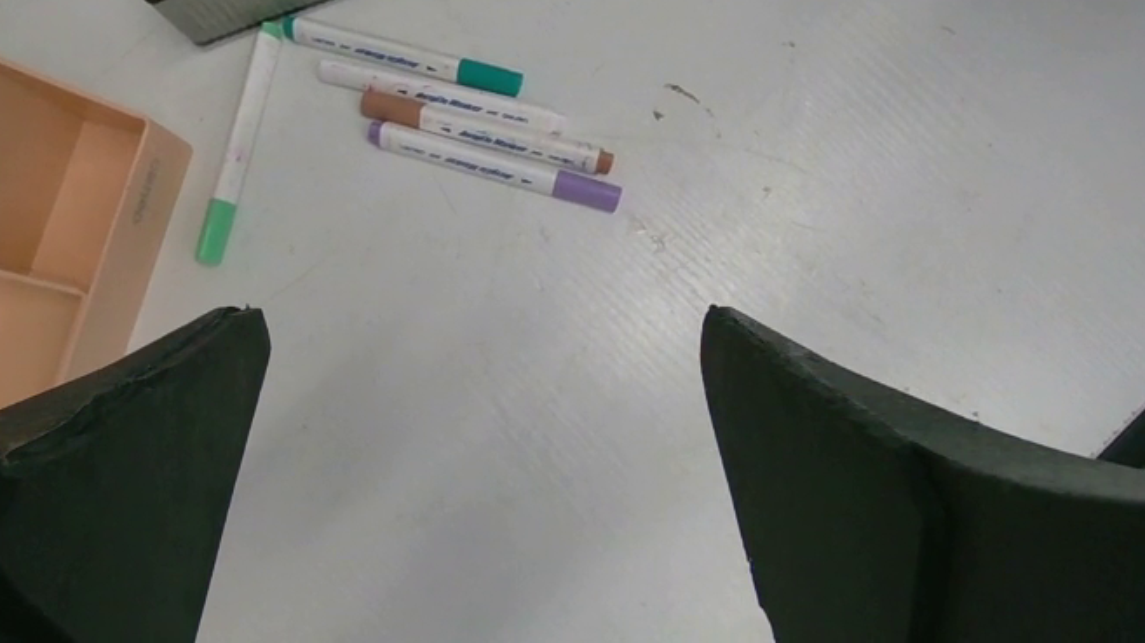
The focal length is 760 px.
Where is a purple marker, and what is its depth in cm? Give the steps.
Location: (534, 176)
Edges: (368, 130), (620, 200)
Apparent size = sqrt((620 - 368)**2 + (200 - 130)**2) = 262 px
Physical size ~ 12.3 cm
Distance = focal length * physical size / apparent size = 760 * 12.3 / 262 = 35.7 cm
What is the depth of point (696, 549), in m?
0.32
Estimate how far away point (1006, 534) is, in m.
0.06
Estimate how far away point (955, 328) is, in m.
0.33
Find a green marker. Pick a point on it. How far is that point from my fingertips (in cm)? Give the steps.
Where the fingertips would meet: pixel (478, 326), depth ~ 14.9 cm
Green marker: pixel (267, 40), depth ~ 37.6 cm
Ahead = object depth - fingertip depth = 37.6 - 14.9 = 22.7 cm
Right of the fingertips ~ -10.8 cm
Down from the fingertips ~ -11.4 cm
Straight-line distance = sqrt(ahead**2 + right**2 + down**2) = sqrt(22.7**2 + (-10.8)**2 + (-11.4)**2) = 27.6 cm
